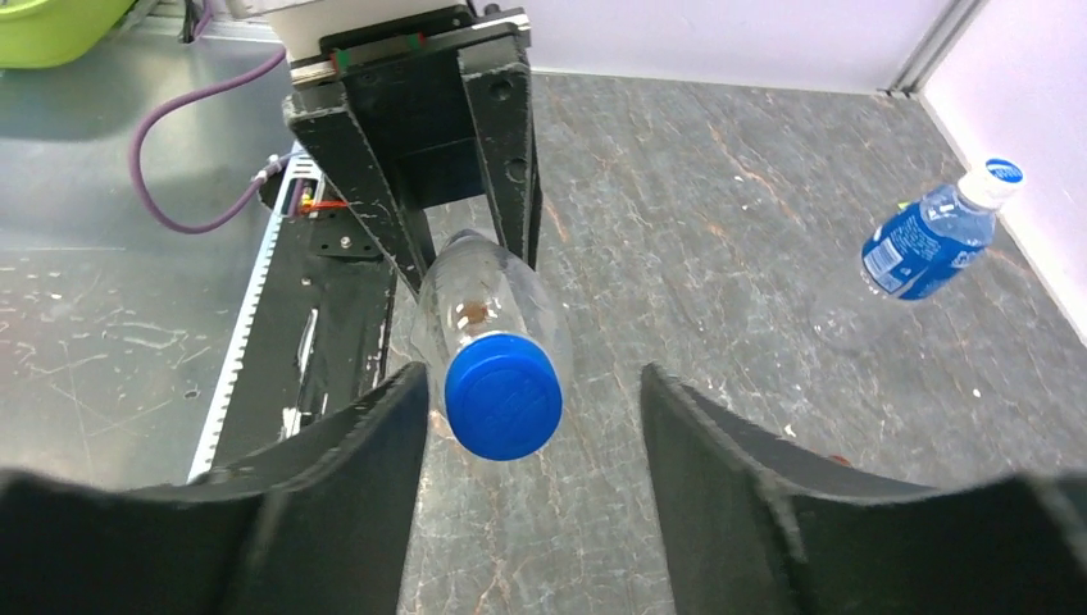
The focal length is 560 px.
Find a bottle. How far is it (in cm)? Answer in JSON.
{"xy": [933, 237], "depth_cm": 40.1}
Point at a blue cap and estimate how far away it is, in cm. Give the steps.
Position in the image: (504, 391)
Opposite edges: (486, 337), (519, 456)
Apparent size = sqrt((519 - 486)**2 + (456 - 337)**2) = 123 px
Actual size ~ 3.2 cm
Depth = focal length * actual size / apparent size = 560 * 3.2 / 123 = 14.6 cm
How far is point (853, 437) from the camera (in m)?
0.48
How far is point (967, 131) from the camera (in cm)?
74.0
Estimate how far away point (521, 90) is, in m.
0.18
